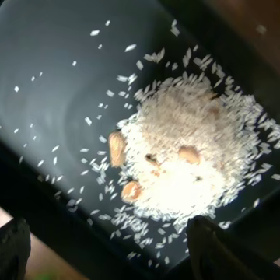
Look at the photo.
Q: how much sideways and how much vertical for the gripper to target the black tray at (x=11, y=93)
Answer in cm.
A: 7 left, 2 up
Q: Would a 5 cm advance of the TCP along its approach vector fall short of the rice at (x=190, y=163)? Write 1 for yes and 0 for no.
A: 1
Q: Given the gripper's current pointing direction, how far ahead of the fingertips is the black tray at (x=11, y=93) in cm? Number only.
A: 12
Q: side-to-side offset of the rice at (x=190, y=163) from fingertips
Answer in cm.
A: 6 right
